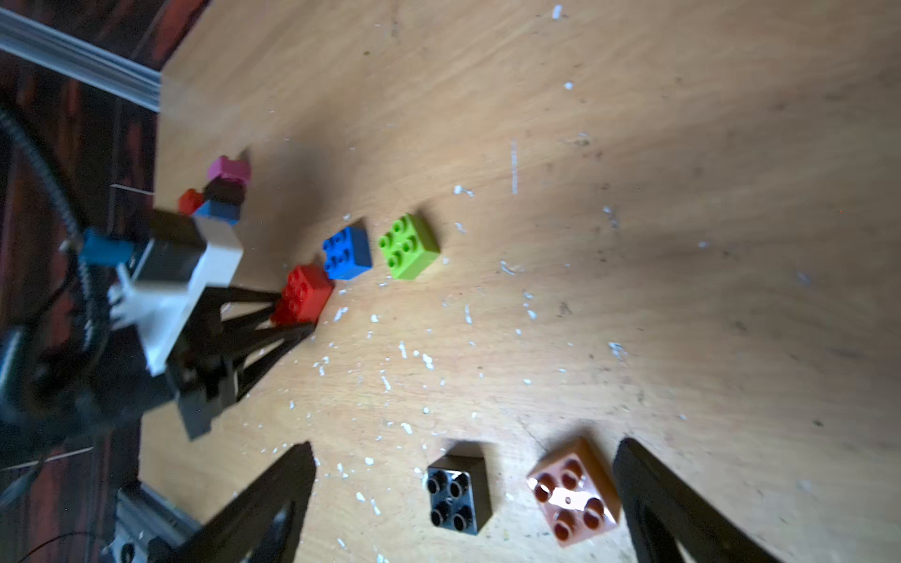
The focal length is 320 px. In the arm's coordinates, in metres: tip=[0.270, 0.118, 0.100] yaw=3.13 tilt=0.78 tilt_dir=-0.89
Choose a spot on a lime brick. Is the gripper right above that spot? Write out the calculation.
Lime brick: at (408, 245)
Spot straight below the gripper: (549, 394)
Error right in the image ≈ -0.086 m
Error up in the image ≈ 0.085 m
Image right, in the arm's axes = (cos(yaw), sin(yaw)) = (cos(3.13), sin(3.13)) = (-1.000, 0.012)
Image up, in the arm's axes = (-sin(yaw), cos(yaw)) = (-0.012, -1.000)
Move = error right × image right + error up × image up = -0.086 × (-1.000, 0.012) + 0.085 × (-0.012, -1.000) = (0.085, -0.086) m
Goal = tip + move = (0.270, 0.118) + (0.085, -0.086) = (0.355, 0.032) m
Distance to move = √(0.085² + (-0.086)²) = 0.121 m
Lined up (within 0.02 m)? 0.121 ≥ 0.02, so no
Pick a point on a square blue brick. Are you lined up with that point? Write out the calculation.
Square blue brick: at (348, 259)
Spot straight below the gripper: (549, 394)
Error right in the image ≈ -0.149 m
Error up in the image ≈ 0.081 m
Image right, in the arm's axes = (cos(yaw), sin(yaw)) = (cos(3.13), sin(3.13)) = (-1.000, 0.012)
Image up, in the arm's axes = (-sin(yaw), cos(yaw)) = (-0.012, -1.000)
Move = error right × image right + error up × image up = -0.149 × (-1.000, 0.012) + 0.081 × (-0.012, -1.000) = (0.148, -0.083) m
Goal = tip + move = (0.270, 0.118) + (0.148, -0.083) = (0.418, 0.035) m
Distance to move = √(0.148² + (-0.083)²) = 0.170 m
Lined up (within 0.02 m)? 0.170 ≥ 0.02, so no
